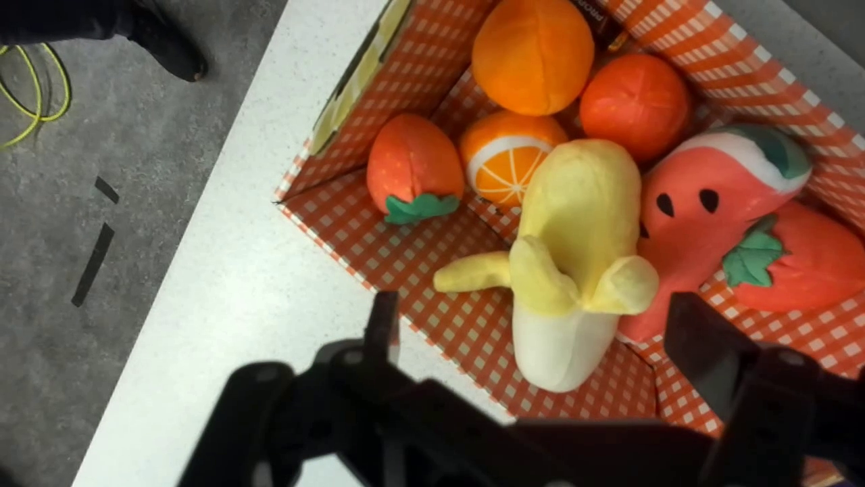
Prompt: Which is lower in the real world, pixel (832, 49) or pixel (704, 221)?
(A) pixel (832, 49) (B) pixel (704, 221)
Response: (A) pixel (832, 49)

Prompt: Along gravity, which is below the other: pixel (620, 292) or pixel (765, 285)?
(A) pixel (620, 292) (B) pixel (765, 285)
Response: (B) pixel (765, 285)

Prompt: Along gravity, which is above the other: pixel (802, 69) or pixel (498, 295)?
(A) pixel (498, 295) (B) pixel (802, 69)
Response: (A) pixel (498, 295)

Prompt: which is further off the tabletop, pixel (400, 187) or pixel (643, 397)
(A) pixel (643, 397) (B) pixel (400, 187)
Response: (B) pixel (400, 187)

